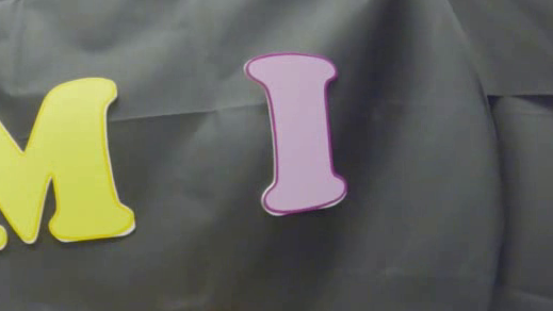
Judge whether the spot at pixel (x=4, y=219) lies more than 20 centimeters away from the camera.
Yes

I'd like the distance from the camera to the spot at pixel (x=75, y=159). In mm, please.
497 millimeters

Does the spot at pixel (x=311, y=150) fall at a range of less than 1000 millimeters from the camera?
Yes

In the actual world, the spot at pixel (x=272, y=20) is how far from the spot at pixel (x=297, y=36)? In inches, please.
2.3 inches

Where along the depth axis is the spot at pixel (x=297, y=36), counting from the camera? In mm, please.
634 millimeters

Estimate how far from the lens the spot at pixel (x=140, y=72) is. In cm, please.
55.7 centimeters

